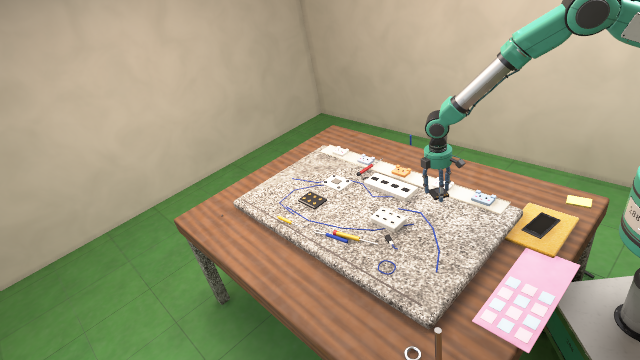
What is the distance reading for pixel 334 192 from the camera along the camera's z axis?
193.8cm

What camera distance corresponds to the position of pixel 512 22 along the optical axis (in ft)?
8.741

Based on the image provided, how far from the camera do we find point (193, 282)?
2647mm

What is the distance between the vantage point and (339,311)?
1.379 metres

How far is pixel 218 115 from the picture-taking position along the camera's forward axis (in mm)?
3812

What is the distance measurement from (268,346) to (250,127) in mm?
2560

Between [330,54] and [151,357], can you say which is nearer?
[151,357]

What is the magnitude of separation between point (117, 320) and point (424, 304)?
213.9 centimetres

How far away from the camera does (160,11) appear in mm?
3168

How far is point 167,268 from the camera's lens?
282.2 centimetres

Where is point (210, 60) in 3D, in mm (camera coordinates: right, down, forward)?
(-1050, -1145, 3589)

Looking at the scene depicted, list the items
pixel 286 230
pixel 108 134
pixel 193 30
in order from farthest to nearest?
pixel 193 30 → pixel 108 134 → pixel 286 230

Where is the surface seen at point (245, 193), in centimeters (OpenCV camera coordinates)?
(-41.6, 7.5, 209.2)

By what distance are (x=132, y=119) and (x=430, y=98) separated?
2.680 meters

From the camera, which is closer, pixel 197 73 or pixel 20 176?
pixel 20 176

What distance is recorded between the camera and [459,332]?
122.5 cm

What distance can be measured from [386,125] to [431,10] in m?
1.297

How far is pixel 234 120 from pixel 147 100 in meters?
0.903

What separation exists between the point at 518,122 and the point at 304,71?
241.0 centimetres

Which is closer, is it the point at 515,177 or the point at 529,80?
the point at 515,177

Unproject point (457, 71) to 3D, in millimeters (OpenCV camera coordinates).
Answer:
(1158, -914, 3154)

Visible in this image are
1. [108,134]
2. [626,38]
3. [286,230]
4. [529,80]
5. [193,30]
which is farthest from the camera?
[193,30]

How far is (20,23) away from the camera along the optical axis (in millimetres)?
2587
